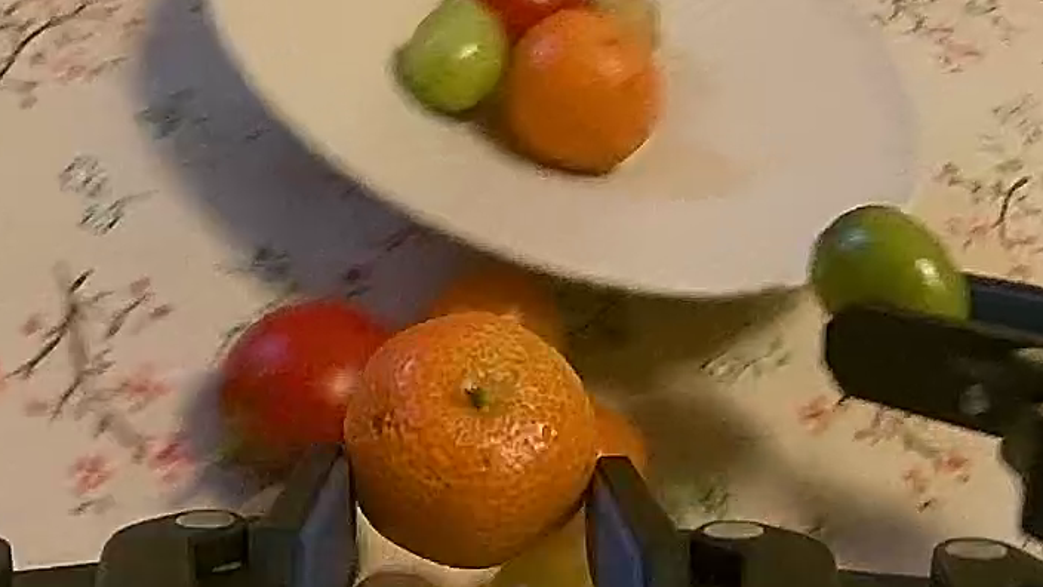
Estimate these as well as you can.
A robot ignoring depth compares the image sizes of the small orange at column 471, row 436 and the red tomato at column 291, row 369. Would it overestimate or underestimate the true size of the small orange at column 471, row 436 relative to the red tomato at column 291, row 369?
a: underestimate
b: overestimate
b
Suppose someone at the camera is told the red tomato at column 291, row 369 is rightward of the small orange at column 471, row 436. Were they told the truth?
a: no
b: yes
a
Cutting a strip off one side of this photo to lose the red tomato at column 291, row 369 but keep the small orange at column 471, row 436, which side should I cut, left or right?
a: right
b: left
b
